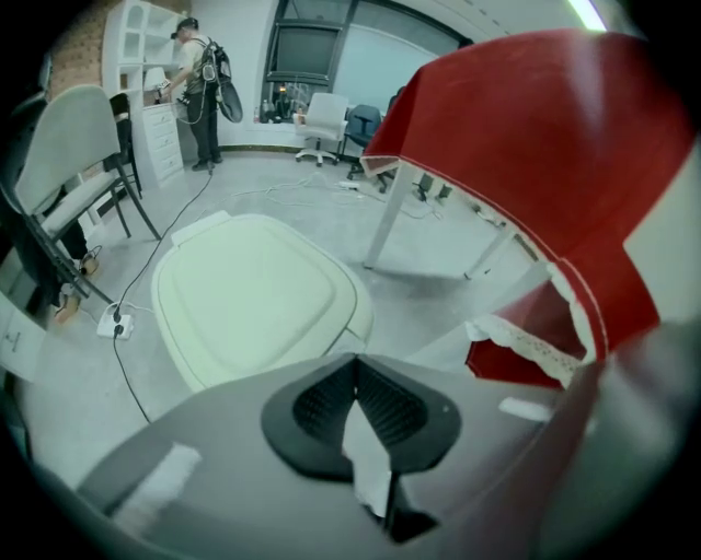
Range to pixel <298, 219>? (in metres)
The camera is 0.920 m from pixel <298, 219>.
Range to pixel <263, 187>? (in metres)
The camera is 1.101 m from pixel <263, 187>.
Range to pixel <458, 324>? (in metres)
The camera is 0.677 m from pixel <458, 324>.
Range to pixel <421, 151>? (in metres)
The camera is 0.274 m from pixel <421, 151>.
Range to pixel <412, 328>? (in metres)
The camera is 0.623 m from pixel <412, 328>.
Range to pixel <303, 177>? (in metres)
The camera is 1.349 m from pixel <303, 177>.
